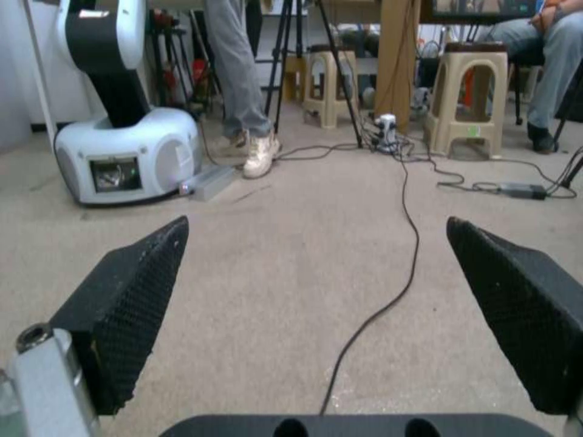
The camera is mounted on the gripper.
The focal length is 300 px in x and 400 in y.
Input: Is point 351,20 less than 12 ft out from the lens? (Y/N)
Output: Y.
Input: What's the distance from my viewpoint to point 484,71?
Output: 5.0 ft.
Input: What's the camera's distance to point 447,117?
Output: 5.0 ft.
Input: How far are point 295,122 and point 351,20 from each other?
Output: 2.2 ft.
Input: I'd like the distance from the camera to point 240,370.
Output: 1.8 ft.
